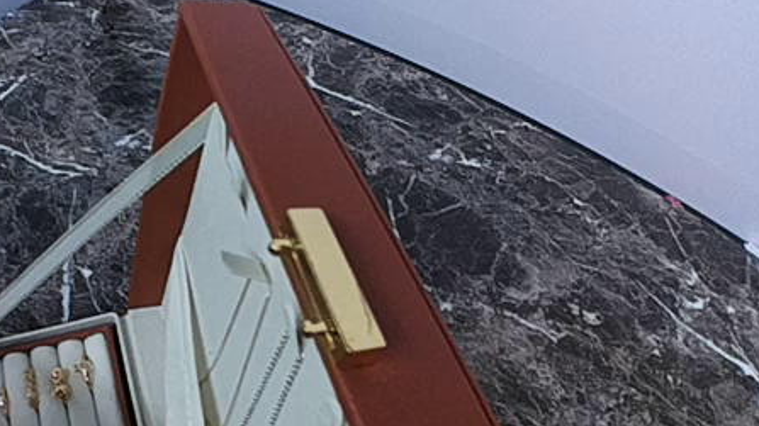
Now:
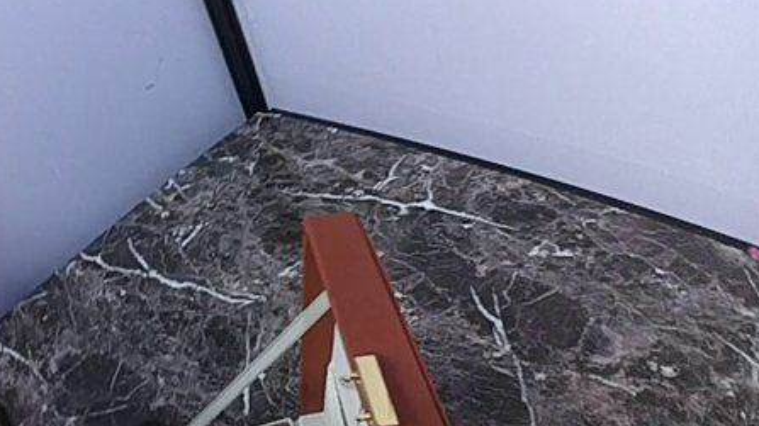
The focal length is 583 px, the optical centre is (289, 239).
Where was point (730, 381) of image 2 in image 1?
[656, 338]
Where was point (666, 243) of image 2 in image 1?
[583, 172]
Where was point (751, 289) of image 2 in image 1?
[672, 240]
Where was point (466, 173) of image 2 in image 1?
[354, 54]
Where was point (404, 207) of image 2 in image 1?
hidden
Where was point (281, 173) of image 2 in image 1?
[129, 25]
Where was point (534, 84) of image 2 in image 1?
out of view
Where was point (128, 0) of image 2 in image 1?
out of view
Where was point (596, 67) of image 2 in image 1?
out of view
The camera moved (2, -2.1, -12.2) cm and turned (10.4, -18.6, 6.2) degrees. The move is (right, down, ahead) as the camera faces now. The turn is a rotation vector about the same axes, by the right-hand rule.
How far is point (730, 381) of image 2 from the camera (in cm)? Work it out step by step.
In image 1: (656, 338)
Lens distortion: too large to triangulate
Estimated depth: about 36.0 cm
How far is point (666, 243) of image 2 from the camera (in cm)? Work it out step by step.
In image 1: (583, 172)
Lens distortion: too large to triangulate
Estimated depth: about 47.9 cm
